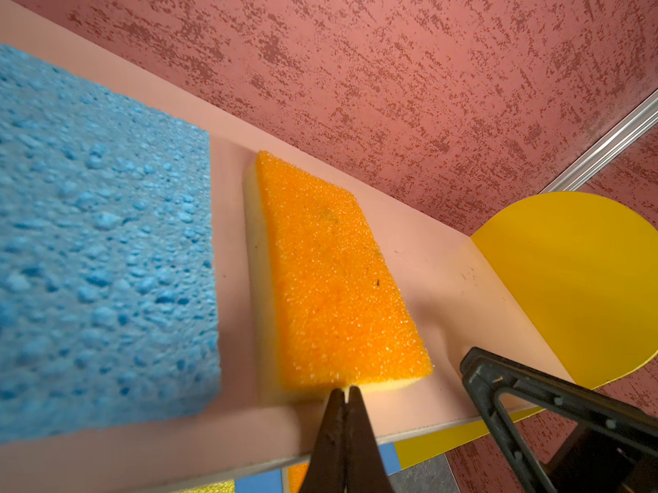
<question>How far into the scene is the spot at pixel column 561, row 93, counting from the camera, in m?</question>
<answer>0.425 m</answer>
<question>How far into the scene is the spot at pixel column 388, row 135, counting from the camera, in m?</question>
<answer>0.403 m</answer>
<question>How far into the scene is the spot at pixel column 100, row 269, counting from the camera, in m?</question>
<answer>0.075 m</answer>
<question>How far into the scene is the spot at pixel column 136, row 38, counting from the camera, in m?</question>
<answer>0.273 m</answer>
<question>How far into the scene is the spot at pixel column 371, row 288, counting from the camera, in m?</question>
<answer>0.129 m</answer>
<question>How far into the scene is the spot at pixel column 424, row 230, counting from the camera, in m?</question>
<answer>0.288 m</answer>
